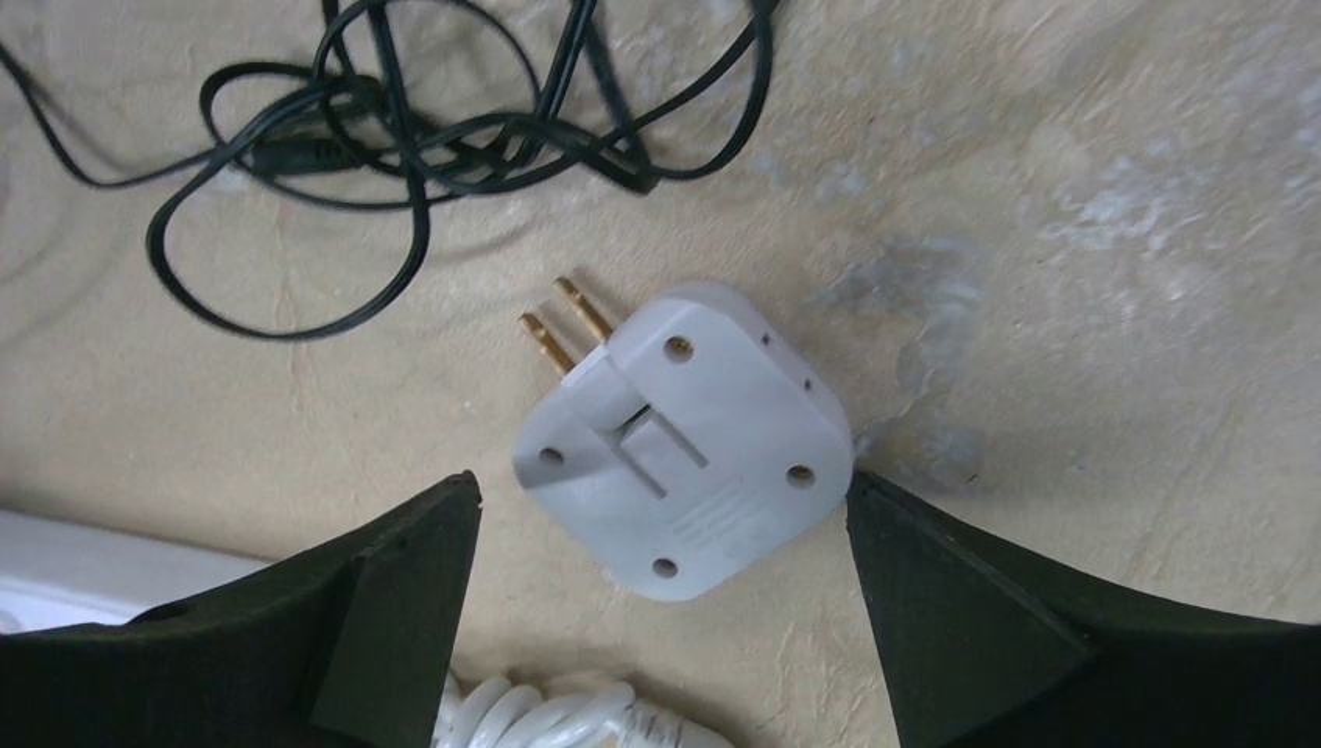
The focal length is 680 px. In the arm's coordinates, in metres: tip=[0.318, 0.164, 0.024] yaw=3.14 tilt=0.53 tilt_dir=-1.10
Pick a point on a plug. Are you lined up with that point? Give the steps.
Plug: at (686, 444)
Going straight down, the gripper lands at: (664, 503)
Error right in the picture ≈ 0.006 m
Error up in the picture ≈ 0.017 m
Picture right, in the arm's axes = (cos(yaw), sin(yaw)) = (cos(3.14), sin(3.14)) = (-1.000, 0.002)
Picture up, in the arm's axes = (-sin(yaw), cos(yaw)) = (-0.002, -1.000)
Move = error right × picture right + error up × picture up = 0.006 × (-1.000, 0.002) + 0.017 × (-0.002, -1.000) = (-0.006, -0.017) m
Goal = tip + move = (0.318, 0.164) + (-0.006, -0.017) = (0.312, 0.147) m
Distance to move = √((-0.006)² + (-0.017)²) = 0.018 m
Lined up (within 0.02 m)? 0.018 < 0.02, so yes
